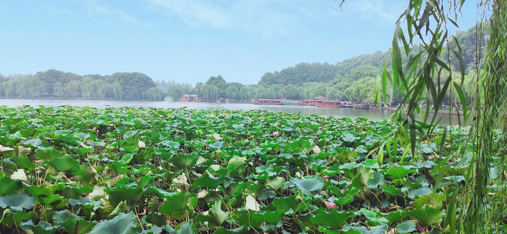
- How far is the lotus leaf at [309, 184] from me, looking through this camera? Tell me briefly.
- 13.3ft, roughly.
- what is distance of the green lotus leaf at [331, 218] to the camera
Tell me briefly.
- 12.2ft or so.
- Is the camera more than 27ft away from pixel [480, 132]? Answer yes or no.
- No.
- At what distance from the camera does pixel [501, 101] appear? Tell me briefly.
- Depth: 11.9ft.
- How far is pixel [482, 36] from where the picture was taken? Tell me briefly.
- 11.9ft from the camera.
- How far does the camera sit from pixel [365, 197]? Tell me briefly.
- Maybe 13.4ft.
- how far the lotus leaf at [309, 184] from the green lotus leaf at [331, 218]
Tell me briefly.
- ~1.6ft
